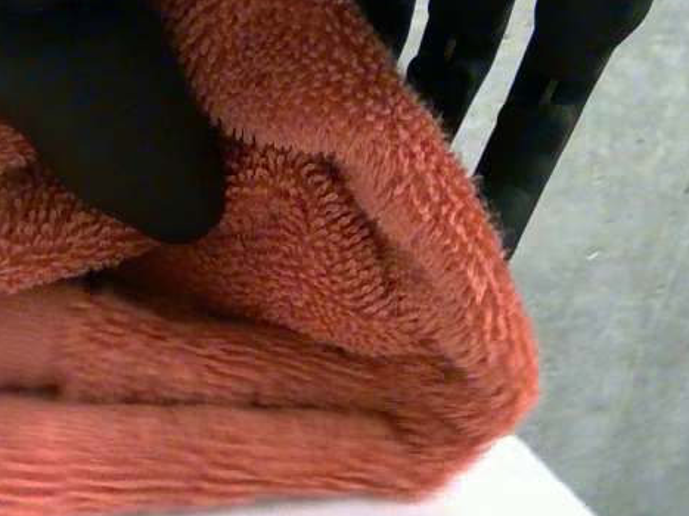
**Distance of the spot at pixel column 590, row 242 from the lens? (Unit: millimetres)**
681 mm

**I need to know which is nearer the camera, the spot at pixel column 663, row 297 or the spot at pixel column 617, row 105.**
the spot at pixel column 617, row 105

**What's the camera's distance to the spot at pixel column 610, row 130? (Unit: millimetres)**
636 mm

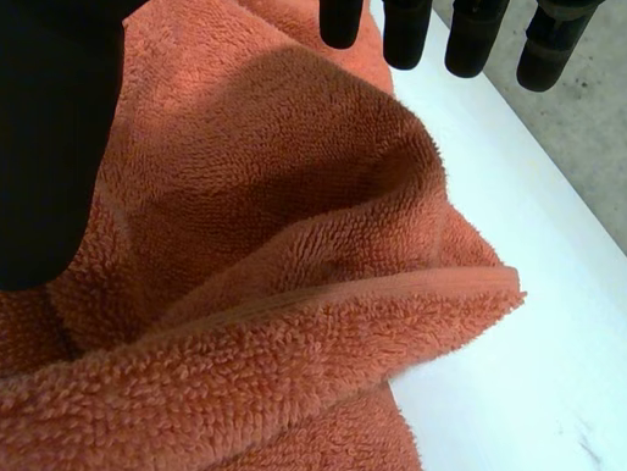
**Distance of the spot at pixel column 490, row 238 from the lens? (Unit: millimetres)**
337 mm

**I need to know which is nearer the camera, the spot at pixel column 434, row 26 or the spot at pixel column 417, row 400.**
the spot at pixel column 417, row 400

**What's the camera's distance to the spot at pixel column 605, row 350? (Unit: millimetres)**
360 mm

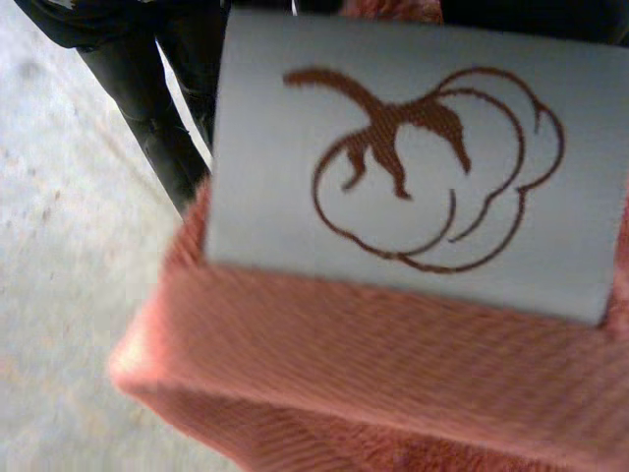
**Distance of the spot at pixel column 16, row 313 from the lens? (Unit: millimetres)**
607 mm

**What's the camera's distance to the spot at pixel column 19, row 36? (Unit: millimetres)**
754 mm

